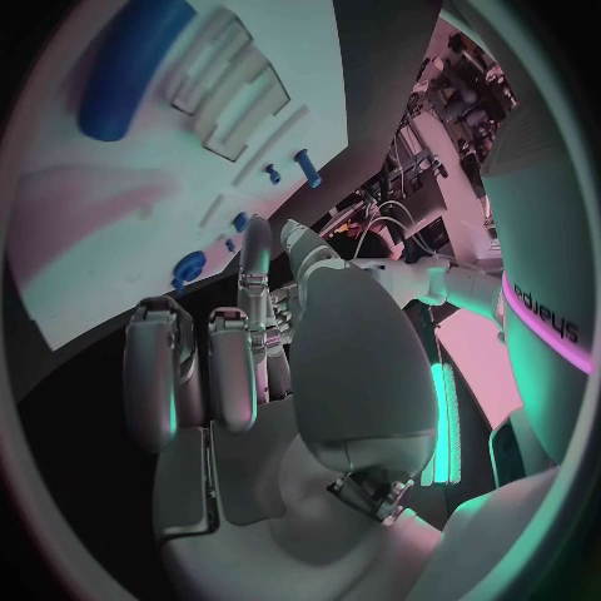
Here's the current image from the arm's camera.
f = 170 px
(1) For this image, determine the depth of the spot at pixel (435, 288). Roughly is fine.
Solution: 37 cm
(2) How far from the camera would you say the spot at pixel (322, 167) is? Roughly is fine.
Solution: 29 cm
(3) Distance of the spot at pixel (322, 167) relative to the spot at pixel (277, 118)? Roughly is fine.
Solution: 19 cm
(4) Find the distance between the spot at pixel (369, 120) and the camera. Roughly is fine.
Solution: 21 cm
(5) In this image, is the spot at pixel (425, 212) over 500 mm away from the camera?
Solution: yes
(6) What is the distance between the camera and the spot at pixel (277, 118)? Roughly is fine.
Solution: 13 cm
